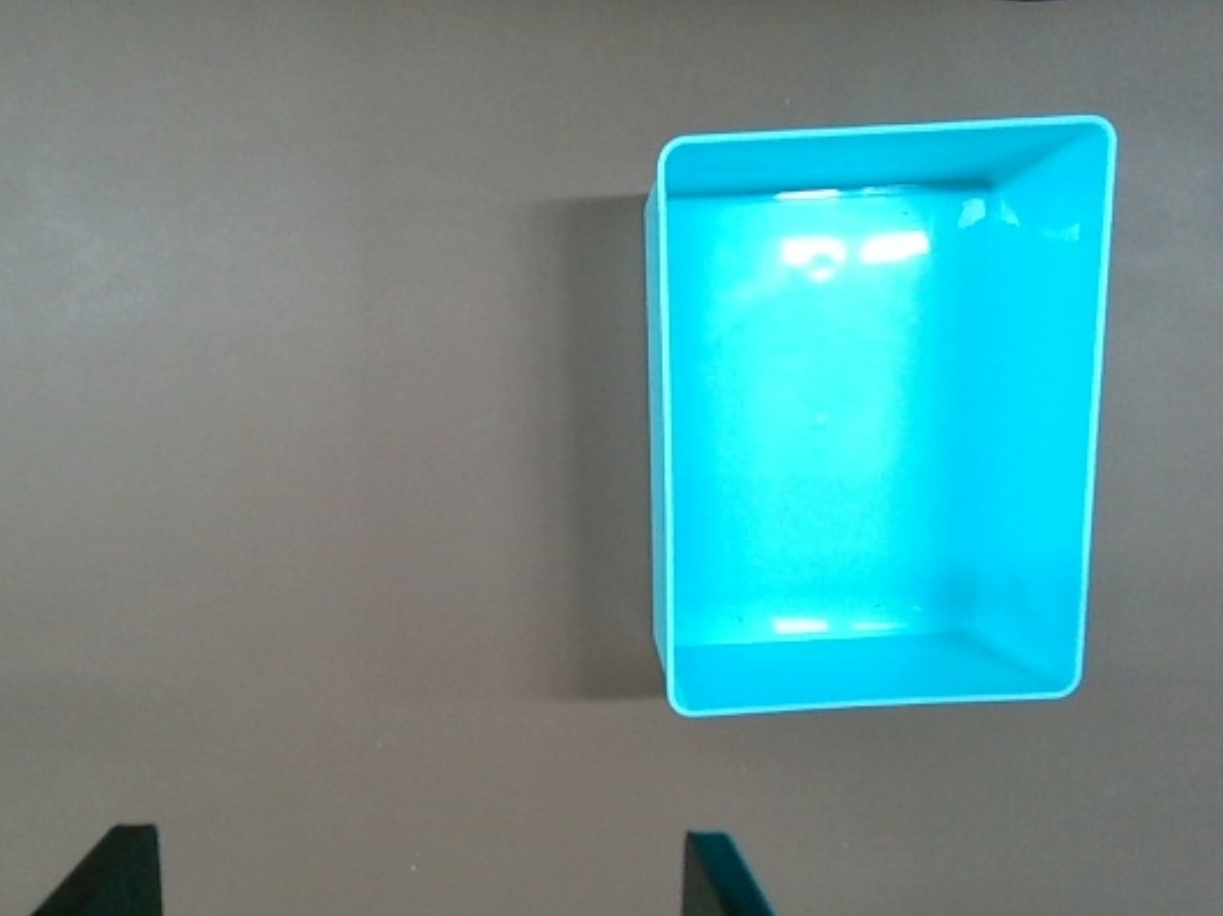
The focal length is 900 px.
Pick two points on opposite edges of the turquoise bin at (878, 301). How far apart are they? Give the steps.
True span ≈ 32.1 cm
Edges: (880, 128), (891, 702)
Span in pixels = √((891 - 880)² + (702 - 128)²) = 574 px
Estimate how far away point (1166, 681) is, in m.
0.623
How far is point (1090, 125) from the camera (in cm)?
46.4
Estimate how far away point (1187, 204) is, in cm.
56.9
